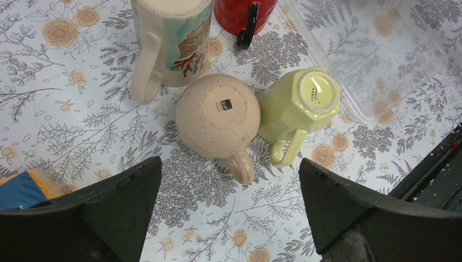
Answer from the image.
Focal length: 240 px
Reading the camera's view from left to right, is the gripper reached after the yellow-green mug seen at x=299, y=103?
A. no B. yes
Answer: A
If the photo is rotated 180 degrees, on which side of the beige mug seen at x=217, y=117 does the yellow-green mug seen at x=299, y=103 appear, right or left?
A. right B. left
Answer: B
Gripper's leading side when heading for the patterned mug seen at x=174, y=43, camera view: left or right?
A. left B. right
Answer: A
